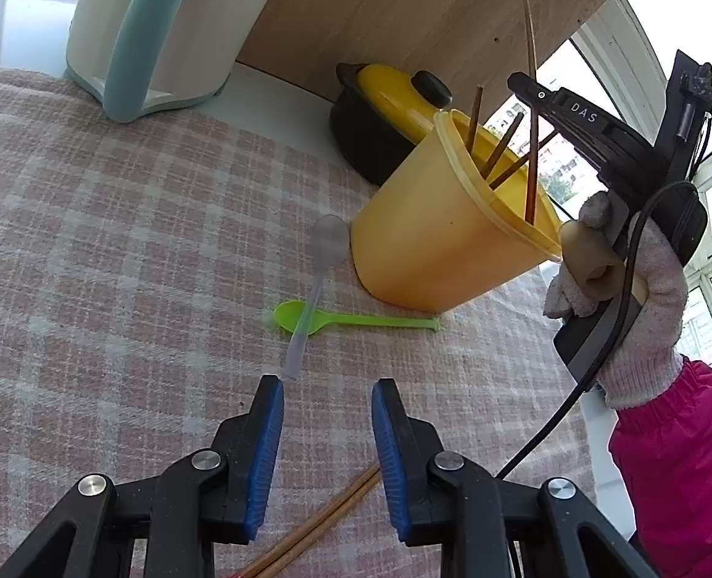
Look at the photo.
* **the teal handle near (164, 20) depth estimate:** 7 inches
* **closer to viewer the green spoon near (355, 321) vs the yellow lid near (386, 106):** The green spoon
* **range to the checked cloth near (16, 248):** 6 inches
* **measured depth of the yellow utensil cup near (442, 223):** 10 inches
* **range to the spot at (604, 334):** 8 inches
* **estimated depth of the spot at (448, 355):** 14 inches
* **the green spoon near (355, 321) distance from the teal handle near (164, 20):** 10 inches
